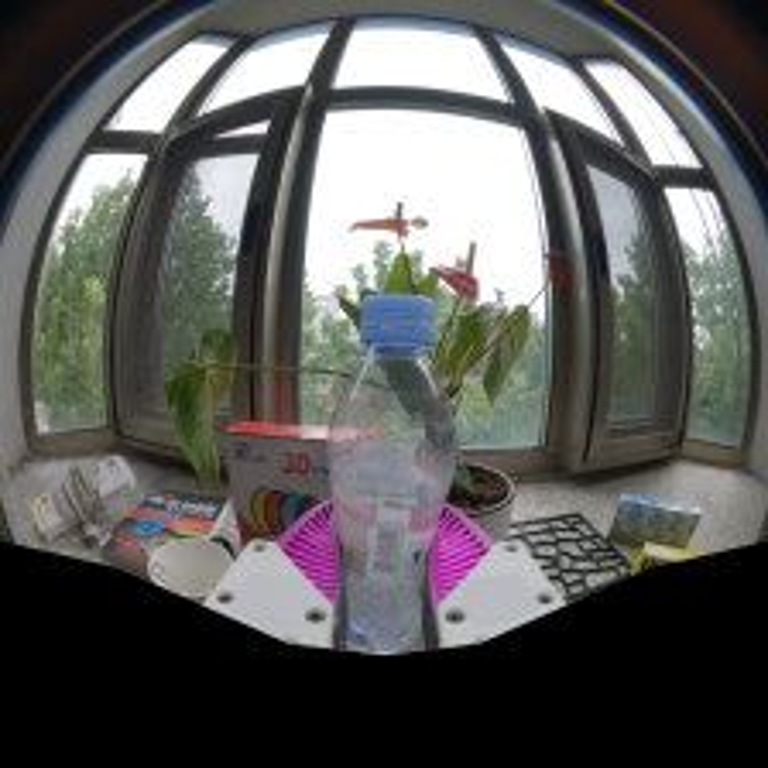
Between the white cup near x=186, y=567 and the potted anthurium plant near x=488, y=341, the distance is 44.5 cm.
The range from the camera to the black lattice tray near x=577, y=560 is 33.9 cm.
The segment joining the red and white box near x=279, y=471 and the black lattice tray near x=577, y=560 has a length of 48.1 cm.
